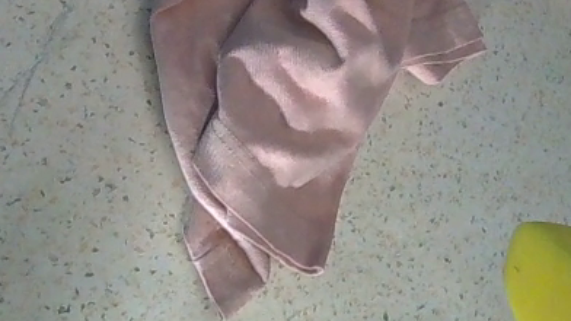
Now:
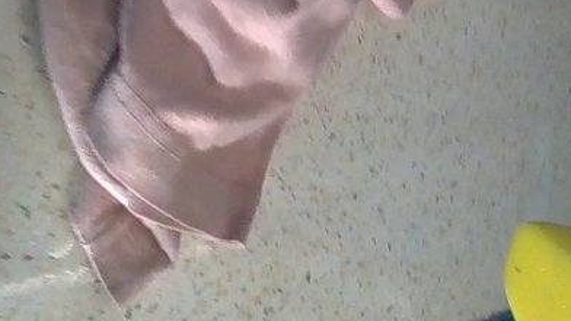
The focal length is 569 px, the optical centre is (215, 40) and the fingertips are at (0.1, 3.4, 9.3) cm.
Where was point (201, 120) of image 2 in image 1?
[281, 154]
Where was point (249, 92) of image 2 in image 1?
[315, 136]
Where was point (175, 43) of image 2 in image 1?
[256, 96]
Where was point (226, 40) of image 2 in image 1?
[294, 93]
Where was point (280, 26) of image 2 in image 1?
[333, 79]
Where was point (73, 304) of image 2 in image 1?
[188, 316]
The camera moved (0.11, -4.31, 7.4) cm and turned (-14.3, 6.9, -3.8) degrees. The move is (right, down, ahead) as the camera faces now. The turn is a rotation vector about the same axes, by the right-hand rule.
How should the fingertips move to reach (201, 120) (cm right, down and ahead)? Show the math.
Same point in image 1: (281, 154)
Lens distortion: small
Without the rotation = (281, 154) rotated by (14.3, -6.9, 3.8) degrees = (208, 12)
Disparity in y = 12 - 120 = -108 px
Pixels from centre = 12 - 40 = -28 px
Depth = (focal length * move down - pixels from centre * move ahead) / disparity = (569 * (-4.31) - (-28) * 7.4) / (-108) = (-2452.39 - (-207.2)) / (-108) = -2245.19 / (-108) = 20.8 cm
Right of the camera = (x - centre x) * depth / focal length = (201 - 215) * 20.8 / 569 = -0.5 cm
Down from the camera = (y - centre y) * depth / focal length = (120 - 40) * 20.8 / 569 = 2.9 cm
From the fingertips = (right, down, depth) - fingertips = (-0.5, 2.9, 20.8) - (0.1, 3.4, 9.3) = (-0.6, -0.5, 11.5) cm
Between the fingers? no
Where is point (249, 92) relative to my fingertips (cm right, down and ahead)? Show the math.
Same point in image 1: (315, 136)
Lens distortion: small
Without the rotation = (315, 136) rotated by (14.3, -6.9, 3.8) degrees = (243, -3)
Disparity in y = -3 - 92 = -95 px
Pixels from centre = -3 - 40 = -43 px
Depth = (focal length * move down - pixels from centre * move ahead) / disparity = (569 * (-4.31) - (-43) * 7.4) / (-95) = (-2452.39 - (-318.2)) / (-95) = -2134.19 / (-95) = 22.5 cm
Right of the camera = (x - centre x) * depth / focal length = (249 - 215) * 22.5 / 569 = 1.3 cm
Down from the camera = (y - centre y) * depth / focal length = (92 - 40) * 22.5 / 569 = 2.1 cm
From the fingertips = (right, down, depth) - fingertips = (1.3, 2.1, 22.5) - (0.1, 3.4, 9.3) = (1.2, -1.3, 13.2) cm
Between the fingers? no
